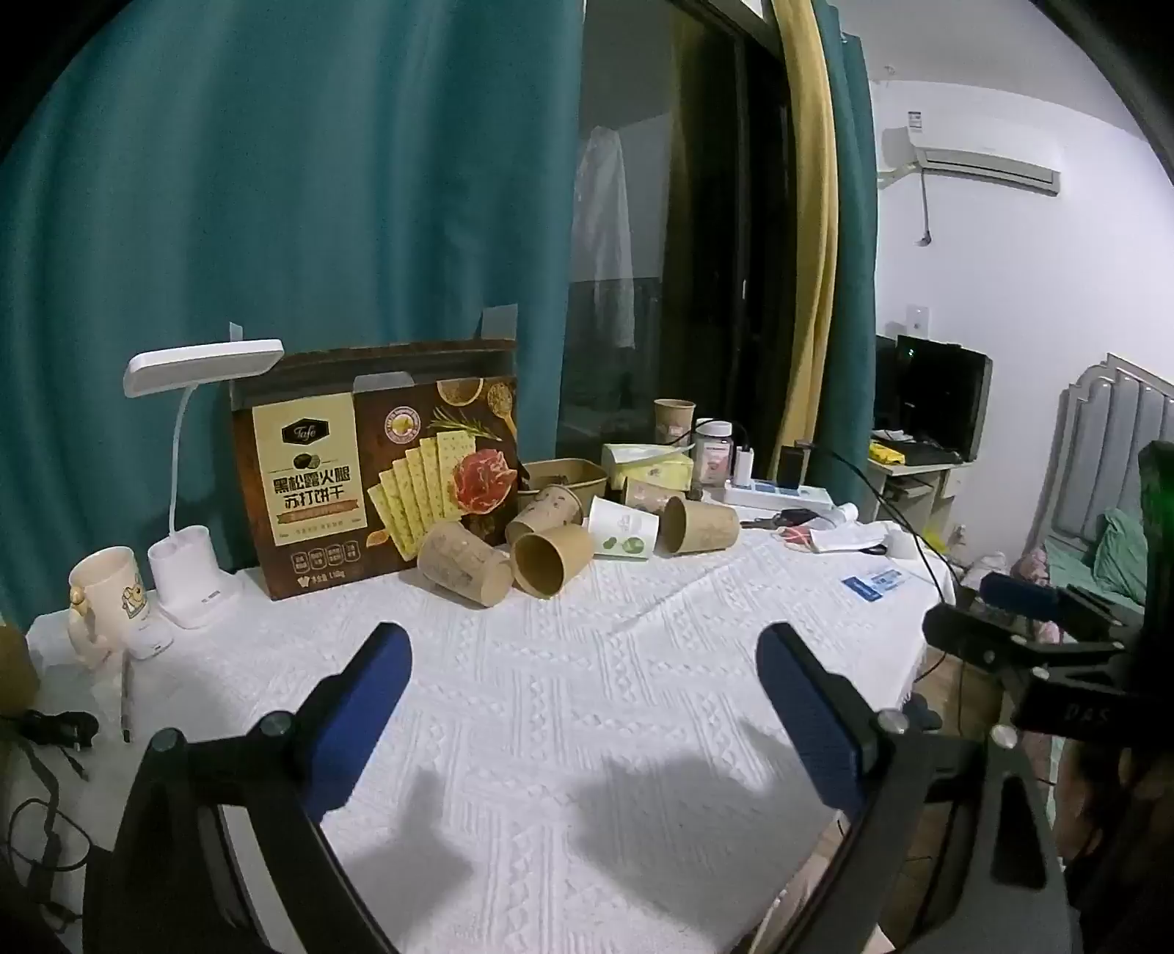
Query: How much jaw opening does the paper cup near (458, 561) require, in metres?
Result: About 0.06 metres, judging by the image.
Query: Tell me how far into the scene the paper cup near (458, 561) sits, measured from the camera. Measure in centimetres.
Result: Roughly 44 centimetres.
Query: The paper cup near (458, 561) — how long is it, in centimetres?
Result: Approximately 10 centimetres.
